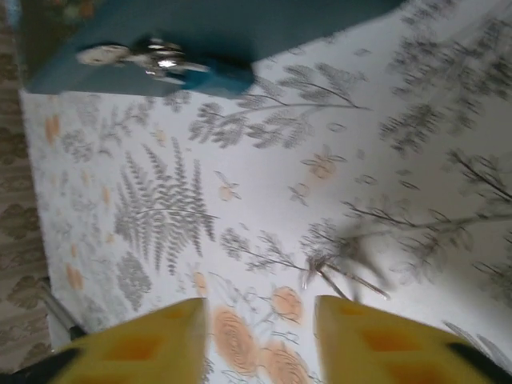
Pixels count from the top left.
Left of the end effector or right of it, where's the padlock near (173, 64)? Answer: Left
Under 0.12m from my fingertips to the key near (321, 265)? Answer: Yes
Using the camera on my hand, how far up or down is the padlock near (173, 64) from where I point, in m? Round it. Answer: Up 0.07m
